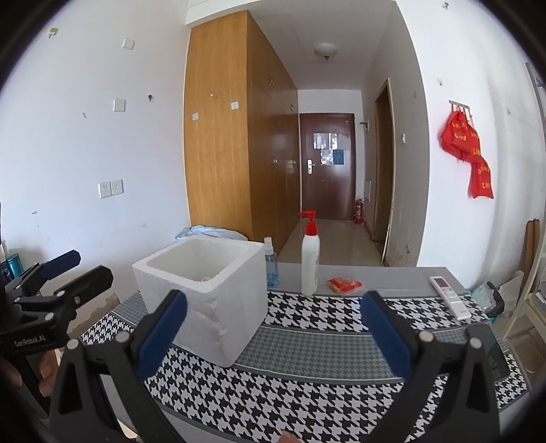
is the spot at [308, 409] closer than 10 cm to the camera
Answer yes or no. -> no
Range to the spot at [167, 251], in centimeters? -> 35.2
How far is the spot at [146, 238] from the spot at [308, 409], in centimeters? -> 141.1
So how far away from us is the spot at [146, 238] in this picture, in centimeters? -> 125.4
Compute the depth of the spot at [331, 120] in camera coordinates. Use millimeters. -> 3354
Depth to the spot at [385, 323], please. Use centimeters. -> 7.8
